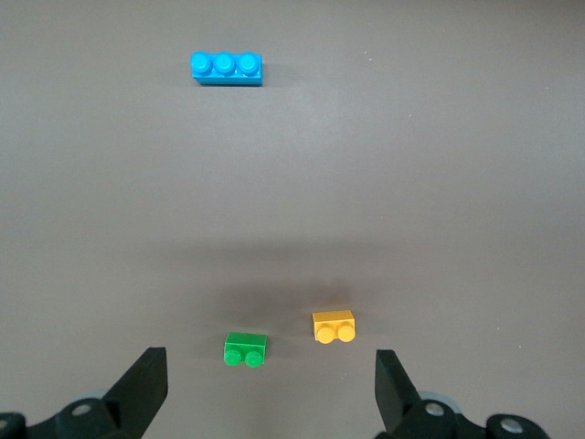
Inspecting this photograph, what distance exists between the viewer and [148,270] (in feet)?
1.840

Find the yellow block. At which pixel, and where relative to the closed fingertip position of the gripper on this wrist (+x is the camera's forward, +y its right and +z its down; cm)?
(335, 326), offset (37.8, 7.1, 9.6)

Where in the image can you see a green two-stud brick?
(246, 347)

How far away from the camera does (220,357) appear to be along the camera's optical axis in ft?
1.927

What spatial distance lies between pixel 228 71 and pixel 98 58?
0.200 meters

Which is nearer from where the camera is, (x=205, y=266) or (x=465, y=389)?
(x=205, y=266)

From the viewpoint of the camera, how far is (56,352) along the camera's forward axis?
0.579 metres

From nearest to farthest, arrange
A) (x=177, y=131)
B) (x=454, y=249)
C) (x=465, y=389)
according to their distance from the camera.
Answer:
(x=177, y=131) < (x=454, y=249) < (x=465, y=389)

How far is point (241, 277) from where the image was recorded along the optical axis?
567 mm

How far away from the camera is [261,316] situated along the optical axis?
1.896 feet

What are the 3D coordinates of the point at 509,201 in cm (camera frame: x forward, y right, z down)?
(55.8, 34.0, -3.5)

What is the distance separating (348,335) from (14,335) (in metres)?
0.539

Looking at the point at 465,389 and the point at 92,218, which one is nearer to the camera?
the point at 92,218

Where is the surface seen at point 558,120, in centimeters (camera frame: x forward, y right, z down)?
(54.0, 40.6, -15.9)

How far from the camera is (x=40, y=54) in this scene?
506mm

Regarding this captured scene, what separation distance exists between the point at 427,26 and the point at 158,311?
601 millimetres

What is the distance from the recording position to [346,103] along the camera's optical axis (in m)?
0.529

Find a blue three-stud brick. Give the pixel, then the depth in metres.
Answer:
(226, 68), 0.472 metres

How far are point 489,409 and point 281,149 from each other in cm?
57.4

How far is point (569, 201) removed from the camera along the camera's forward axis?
0.561 metres
